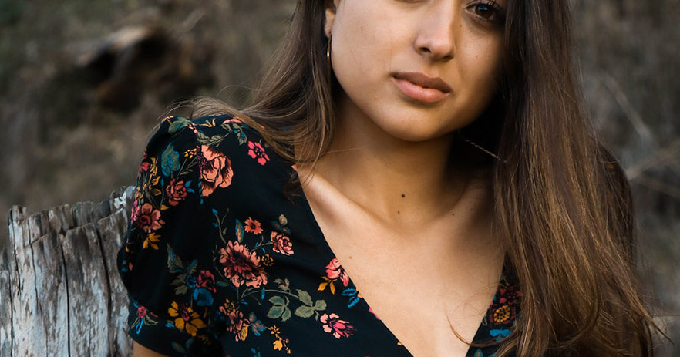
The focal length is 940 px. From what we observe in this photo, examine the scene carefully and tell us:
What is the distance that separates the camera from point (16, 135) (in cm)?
621

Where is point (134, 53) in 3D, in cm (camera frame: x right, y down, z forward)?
(-136, -83, 625)

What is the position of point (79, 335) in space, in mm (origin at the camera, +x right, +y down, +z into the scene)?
(-615, 372, 2235)

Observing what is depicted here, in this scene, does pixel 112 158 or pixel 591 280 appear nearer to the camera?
pixel 591 280

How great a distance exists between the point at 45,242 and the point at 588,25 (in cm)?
437

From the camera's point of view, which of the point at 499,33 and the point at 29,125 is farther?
the point at 29,125

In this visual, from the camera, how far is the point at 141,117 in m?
6.32

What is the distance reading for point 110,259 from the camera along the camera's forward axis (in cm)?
228

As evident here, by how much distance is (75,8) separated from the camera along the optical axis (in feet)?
21.9

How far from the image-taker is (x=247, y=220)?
2.09 m

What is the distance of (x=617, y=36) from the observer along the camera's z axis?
5714 millimetres

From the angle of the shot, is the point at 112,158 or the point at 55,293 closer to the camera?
the point at 55,293

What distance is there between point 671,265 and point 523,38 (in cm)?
326

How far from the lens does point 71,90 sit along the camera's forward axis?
6298 mm

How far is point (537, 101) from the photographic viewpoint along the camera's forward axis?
6.97 ft

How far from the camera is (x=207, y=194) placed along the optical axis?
207 cm

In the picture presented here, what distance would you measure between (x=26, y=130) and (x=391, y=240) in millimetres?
4596

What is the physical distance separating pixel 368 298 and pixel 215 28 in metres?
4.94

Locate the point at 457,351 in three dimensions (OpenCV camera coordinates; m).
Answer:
(0.26, 0.38, 2.07)

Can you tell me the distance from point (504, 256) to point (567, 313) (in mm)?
210

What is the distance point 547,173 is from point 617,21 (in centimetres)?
393
